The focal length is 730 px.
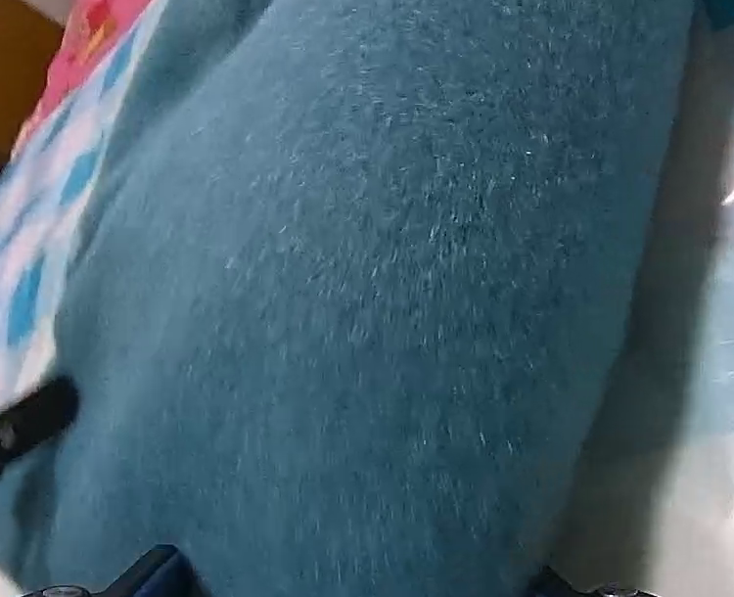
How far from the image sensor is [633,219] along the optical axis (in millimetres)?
123

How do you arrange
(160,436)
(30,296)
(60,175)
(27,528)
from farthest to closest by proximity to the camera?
(60,175) → (30,296) → (27,528) → (160,436)

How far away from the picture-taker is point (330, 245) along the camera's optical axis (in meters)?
0.12

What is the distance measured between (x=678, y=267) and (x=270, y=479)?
90mm

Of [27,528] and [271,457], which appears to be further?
[27,528]

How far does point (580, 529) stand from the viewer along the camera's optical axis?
0.13 metres

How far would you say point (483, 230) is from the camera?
11.7 centimetres

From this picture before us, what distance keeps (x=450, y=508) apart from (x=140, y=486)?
0.07m

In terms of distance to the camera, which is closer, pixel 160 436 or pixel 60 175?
pixel 160 436

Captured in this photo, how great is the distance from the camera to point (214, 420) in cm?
13.1

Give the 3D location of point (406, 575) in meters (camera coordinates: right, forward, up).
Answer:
(0.006, 0.108, -0.043)

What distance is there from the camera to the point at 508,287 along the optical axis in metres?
0.12

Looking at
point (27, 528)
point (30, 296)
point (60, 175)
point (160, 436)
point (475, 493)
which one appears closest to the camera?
point (475, 493)

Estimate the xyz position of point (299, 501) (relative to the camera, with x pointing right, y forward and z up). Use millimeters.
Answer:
(-11, 117, -33)

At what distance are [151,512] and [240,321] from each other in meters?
0.05

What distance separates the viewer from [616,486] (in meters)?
0.13

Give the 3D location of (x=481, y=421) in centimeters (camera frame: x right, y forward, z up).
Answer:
(1.8, 11.1, -1.9)

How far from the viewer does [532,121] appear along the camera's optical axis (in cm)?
12.2

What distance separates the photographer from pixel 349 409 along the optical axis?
0.12 meters

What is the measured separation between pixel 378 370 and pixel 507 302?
0.91 inches

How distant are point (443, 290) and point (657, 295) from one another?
53 mm

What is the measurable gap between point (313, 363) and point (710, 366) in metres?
0.07

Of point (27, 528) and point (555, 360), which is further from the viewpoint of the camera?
point (27, 528)
